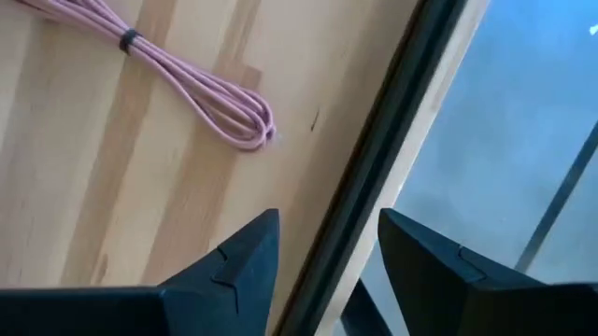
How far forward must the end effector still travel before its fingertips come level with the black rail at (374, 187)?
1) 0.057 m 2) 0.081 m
2
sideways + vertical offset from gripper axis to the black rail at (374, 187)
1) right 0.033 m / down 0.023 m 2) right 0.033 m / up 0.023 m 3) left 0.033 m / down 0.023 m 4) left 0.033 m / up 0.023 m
1
